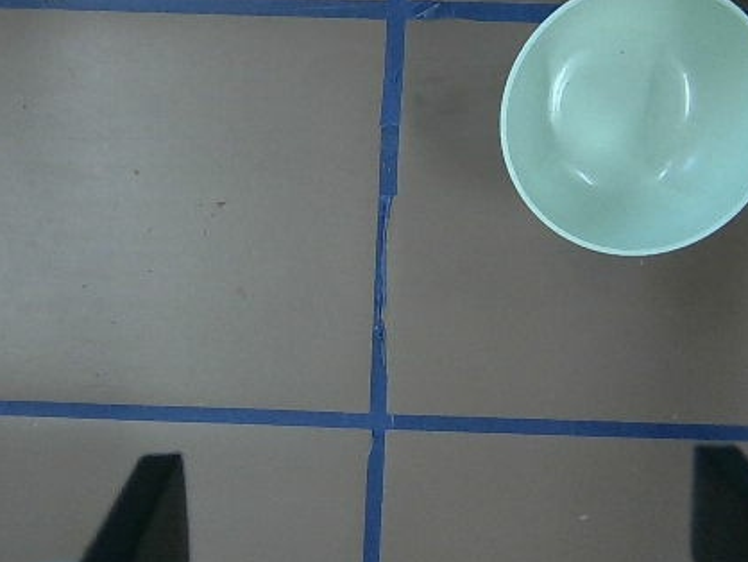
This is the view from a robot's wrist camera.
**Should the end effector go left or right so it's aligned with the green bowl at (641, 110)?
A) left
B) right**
B

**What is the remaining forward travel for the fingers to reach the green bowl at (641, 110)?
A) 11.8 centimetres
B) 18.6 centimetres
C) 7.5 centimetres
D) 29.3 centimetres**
D

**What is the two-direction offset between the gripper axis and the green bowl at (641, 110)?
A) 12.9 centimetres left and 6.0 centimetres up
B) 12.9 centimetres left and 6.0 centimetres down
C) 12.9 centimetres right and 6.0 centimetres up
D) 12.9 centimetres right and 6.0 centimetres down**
C

